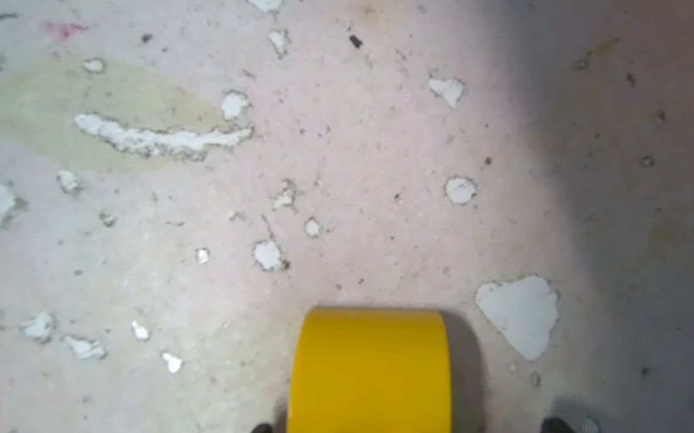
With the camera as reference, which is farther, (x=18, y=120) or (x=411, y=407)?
(x=18, y=120)

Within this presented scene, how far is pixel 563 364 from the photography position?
97 millimetres

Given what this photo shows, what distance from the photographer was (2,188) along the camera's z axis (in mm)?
108

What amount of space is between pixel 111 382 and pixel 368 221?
6.9 centimetres

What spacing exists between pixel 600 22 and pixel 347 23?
0.064 metres

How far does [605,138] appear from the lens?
3.79 inches

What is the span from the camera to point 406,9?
0.100m

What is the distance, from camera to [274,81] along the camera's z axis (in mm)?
103

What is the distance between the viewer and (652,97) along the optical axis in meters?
0.095

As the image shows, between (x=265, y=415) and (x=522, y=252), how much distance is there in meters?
0.071

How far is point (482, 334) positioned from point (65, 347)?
9.7 cm

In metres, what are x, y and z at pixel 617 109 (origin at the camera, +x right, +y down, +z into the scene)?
(0.068, -0.025, 0.096)

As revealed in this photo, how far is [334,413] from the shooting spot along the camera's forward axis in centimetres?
8.3

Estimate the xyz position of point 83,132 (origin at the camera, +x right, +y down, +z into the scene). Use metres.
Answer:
(-0.060, -0.019, 0.107)

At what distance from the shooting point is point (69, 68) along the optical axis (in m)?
0.107

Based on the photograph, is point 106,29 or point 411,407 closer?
point 411,407

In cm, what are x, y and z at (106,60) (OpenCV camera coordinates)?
(-5.6, -3.5, 10.6)

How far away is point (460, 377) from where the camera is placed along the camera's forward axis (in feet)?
0.327

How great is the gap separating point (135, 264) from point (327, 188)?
0.048 metres
